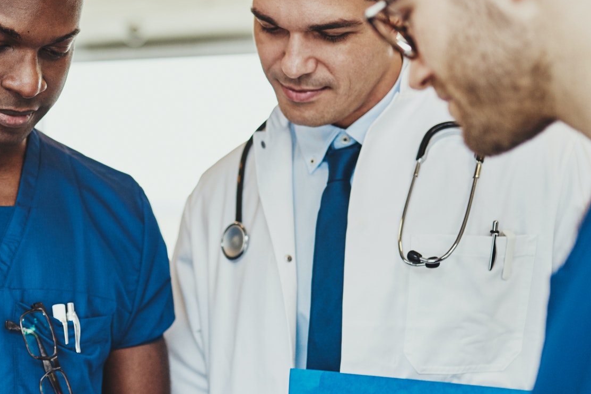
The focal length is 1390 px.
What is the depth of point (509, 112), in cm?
104.1
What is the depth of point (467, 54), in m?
1.04
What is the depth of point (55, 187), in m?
1.60
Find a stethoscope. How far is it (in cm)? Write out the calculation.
Location: (411, 258)
Edges: (222, 230), (475, 192)
Size in pixels = sqrt((475 - 222)^2 + (230 - 192)^2) = 256 px
True size: about 30.4 cm
Distance = focal length * true size / size in pixels = 1390 * 30.4 / 256 = 165.1 cm
